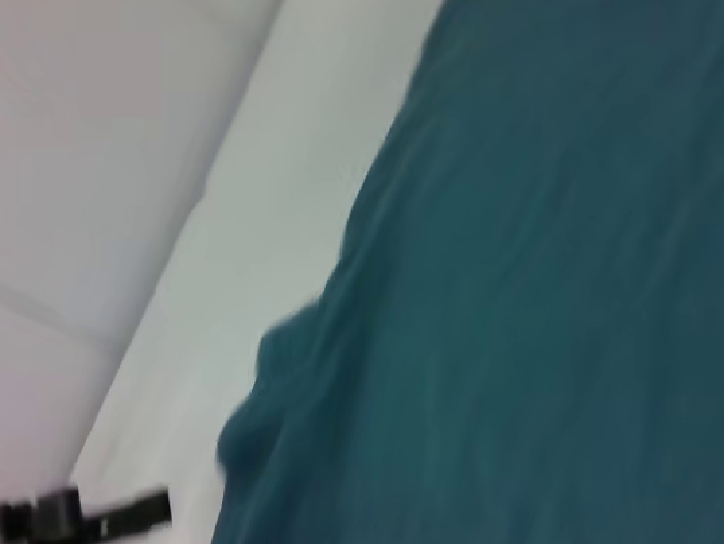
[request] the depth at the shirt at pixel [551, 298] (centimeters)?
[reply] 41.2 cm.
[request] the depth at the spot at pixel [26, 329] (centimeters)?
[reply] 83.3 cm.
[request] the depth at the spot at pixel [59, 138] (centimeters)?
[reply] 85.4 cm.
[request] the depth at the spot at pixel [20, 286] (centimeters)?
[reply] 82.9 cm.
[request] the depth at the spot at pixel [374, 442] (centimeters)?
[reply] 46.2 cm.
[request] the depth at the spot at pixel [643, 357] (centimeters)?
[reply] 35.5 cm.
